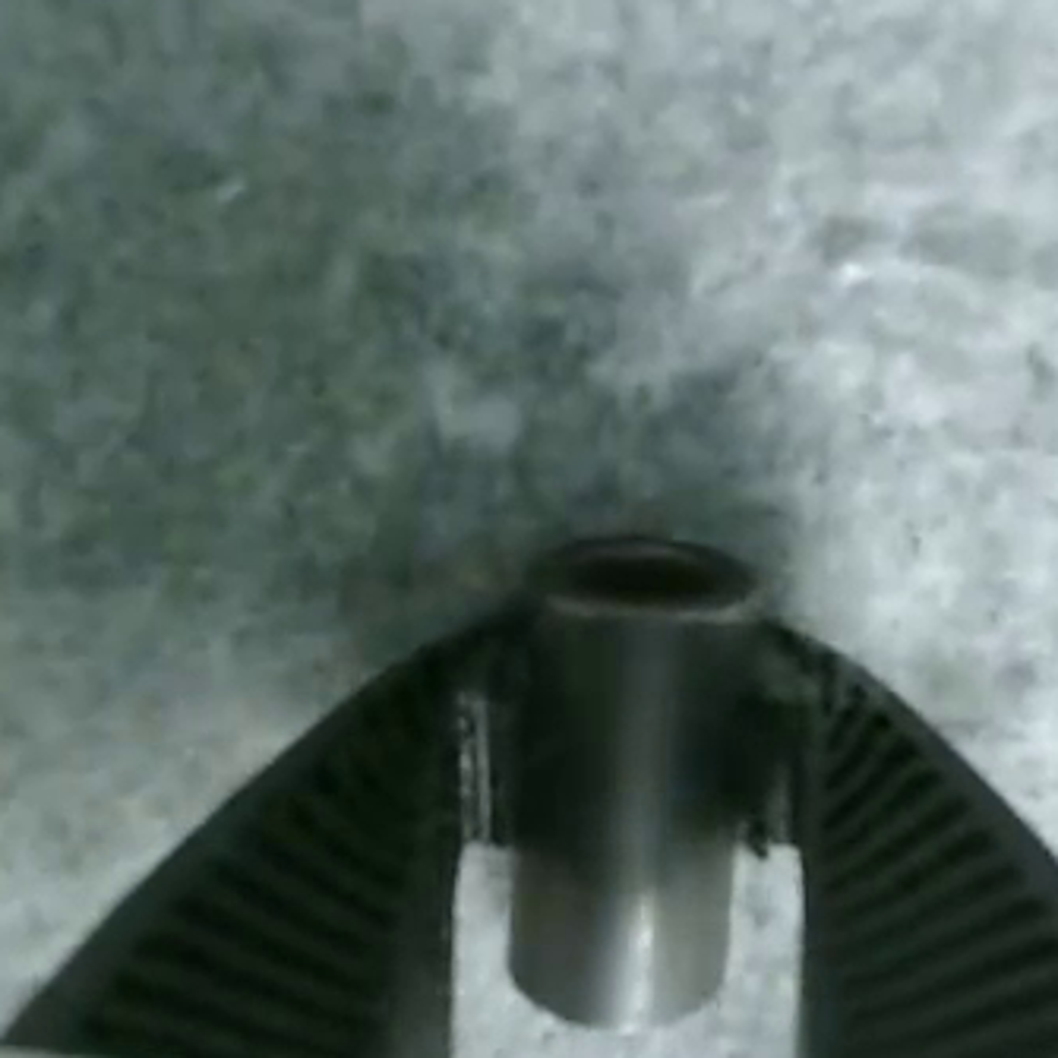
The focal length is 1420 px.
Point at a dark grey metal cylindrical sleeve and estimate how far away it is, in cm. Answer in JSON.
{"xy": [642, 626], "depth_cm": 10.0}
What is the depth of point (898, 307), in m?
0.116
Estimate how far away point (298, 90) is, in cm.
11.1
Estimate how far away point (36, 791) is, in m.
0.115
